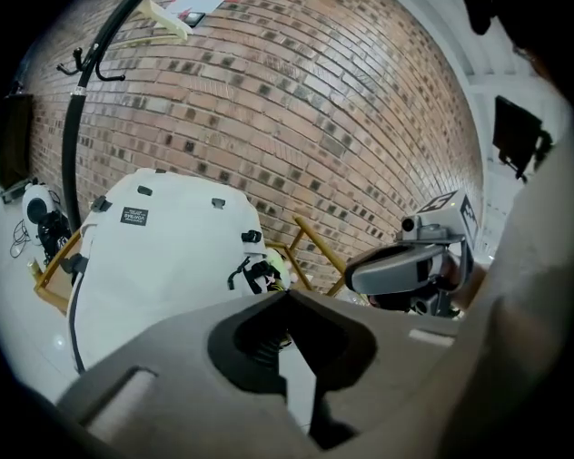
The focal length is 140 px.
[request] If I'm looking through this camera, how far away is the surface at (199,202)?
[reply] 25.8 centimetres
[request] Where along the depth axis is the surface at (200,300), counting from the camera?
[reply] 17.8 centimetres
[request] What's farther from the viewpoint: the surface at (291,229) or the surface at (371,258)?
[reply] The surface at (291,229)
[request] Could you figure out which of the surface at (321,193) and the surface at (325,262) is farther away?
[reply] The surface at (325,262)
